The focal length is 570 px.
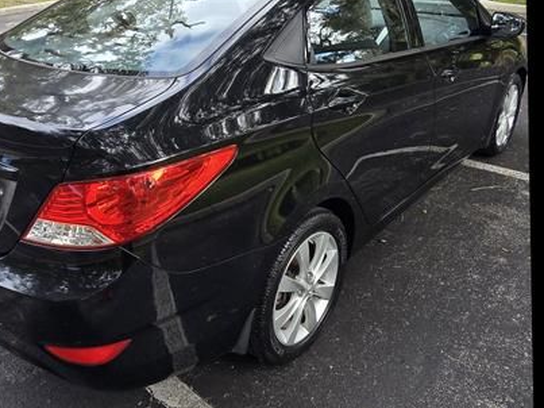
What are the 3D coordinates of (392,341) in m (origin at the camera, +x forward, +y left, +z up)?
(2.57, -0.51, -0.58)

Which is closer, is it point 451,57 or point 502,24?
point 451,57

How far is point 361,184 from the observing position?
254 centimetres

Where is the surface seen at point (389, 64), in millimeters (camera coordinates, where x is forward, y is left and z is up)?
(2639, -537, 643)

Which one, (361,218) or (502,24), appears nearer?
(361,218)

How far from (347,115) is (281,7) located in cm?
51

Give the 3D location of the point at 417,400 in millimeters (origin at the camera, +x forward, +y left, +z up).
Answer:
(2273, -541, -733)

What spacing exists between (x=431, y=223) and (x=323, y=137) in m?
1.58

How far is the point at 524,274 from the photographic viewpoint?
10.2 ft

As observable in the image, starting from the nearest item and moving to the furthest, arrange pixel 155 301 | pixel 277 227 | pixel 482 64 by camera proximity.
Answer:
pixel 155 301, pixel 277 227, pixel 482 64

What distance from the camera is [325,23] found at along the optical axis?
237 cm

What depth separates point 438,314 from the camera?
2.77 meters

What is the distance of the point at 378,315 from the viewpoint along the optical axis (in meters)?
2.72

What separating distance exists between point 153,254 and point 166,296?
0.16 m

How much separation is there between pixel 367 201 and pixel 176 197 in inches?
46.6

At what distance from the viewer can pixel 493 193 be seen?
396 cm

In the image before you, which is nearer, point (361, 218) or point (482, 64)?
point (361, 218)

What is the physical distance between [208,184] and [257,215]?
258 millimetres

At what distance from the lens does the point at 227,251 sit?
1.90m

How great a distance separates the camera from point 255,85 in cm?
198

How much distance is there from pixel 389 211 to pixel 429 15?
1.14 meters

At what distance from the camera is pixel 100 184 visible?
1576mm

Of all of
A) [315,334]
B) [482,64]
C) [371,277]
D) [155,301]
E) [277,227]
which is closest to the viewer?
[155,301]
